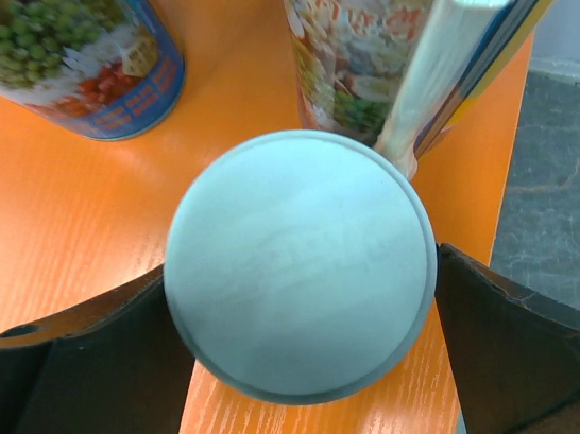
Query: If things can only be pushed leftward in the camera's view, which of the pale plastic lid or the tall labelled can at pixel <82, 51> should be pushed to widen the gap between them?
Result: the tall labelled can
Query: Someone meant to say 'the left one' of the pale plastic lid and the tall labelled can at pixel <82, 51>, as the camera sees them, but said 'the right one' by mistake. Which did they intend, the tall labelled can at pixel <82, 51> or the pale plastic lid?
Result: the tall labelled can
